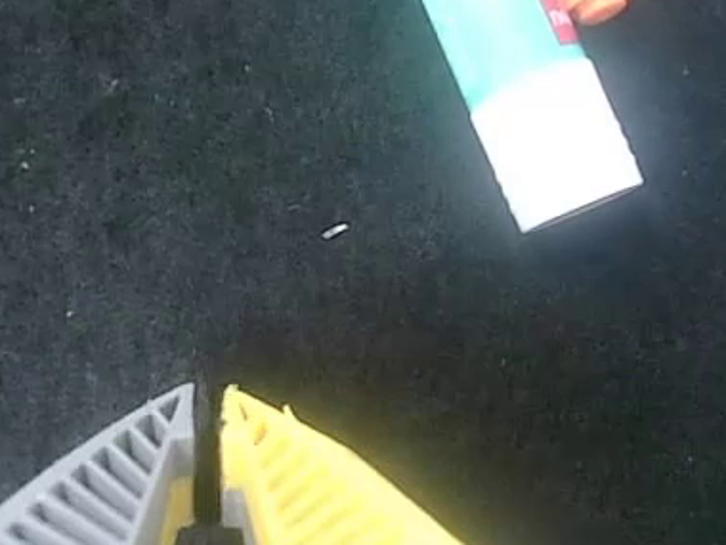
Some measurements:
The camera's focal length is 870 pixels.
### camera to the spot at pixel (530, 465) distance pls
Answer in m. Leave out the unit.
0.141

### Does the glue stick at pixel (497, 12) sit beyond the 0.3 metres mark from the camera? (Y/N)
N.

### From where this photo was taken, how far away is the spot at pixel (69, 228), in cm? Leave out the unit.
13.8

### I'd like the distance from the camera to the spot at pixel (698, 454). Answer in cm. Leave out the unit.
14.4

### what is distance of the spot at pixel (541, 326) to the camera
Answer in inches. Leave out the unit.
5.7

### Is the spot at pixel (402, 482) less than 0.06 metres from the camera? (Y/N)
N.

